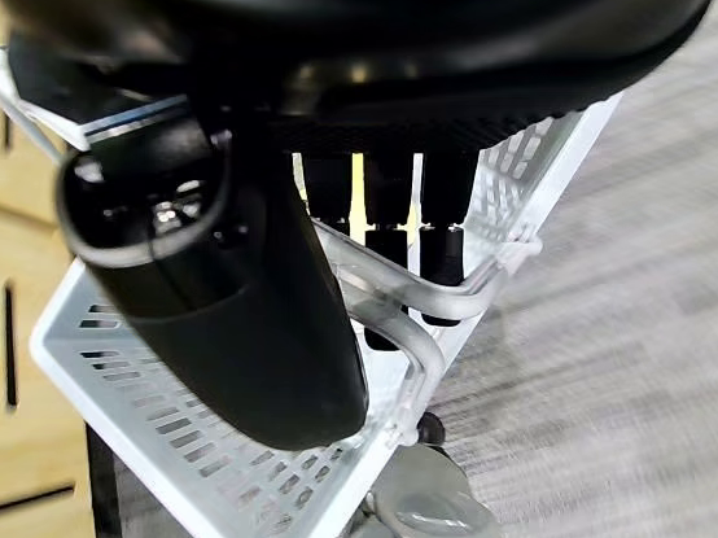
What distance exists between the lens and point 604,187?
604mm

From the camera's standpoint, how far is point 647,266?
0.565 m

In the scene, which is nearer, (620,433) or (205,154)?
(205,154)

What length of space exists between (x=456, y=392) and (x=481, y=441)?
0.075 meters

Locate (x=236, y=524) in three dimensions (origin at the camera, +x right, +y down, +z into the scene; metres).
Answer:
(-0.078, 0.162, 0.246)

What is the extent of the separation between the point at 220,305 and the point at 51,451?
741 millimetres

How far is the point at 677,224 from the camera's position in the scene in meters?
0.568

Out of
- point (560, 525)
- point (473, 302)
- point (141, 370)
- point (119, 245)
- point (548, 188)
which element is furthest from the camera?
point (560, 525)

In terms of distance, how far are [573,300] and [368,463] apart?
0.465 m

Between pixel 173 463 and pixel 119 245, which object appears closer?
pixel 119 245

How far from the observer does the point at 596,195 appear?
0.604 meters

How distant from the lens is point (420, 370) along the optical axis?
0.447ft

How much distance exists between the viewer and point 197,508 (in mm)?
250

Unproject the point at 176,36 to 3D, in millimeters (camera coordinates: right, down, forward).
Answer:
(-23, -29, 50)

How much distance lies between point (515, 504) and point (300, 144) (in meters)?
0.625

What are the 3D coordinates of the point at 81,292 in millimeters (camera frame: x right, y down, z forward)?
(-216, 18, 305)

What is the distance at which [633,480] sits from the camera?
0.514 meters

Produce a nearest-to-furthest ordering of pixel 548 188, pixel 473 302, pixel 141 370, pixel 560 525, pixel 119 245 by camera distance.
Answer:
1. pixel 119 245
2. pixel 473 302
3. pixel 548 188
4. pixel 141 370
5. pixel 560 525

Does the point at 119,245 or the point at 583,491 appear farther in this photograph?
the point at 583,491

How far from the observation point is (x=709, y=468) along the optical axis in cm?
49.7

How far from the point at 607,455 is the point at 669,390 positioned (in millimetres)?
122

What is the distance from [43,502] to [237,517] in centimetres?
52.4

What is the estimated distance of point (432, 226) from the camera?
0.392 ft
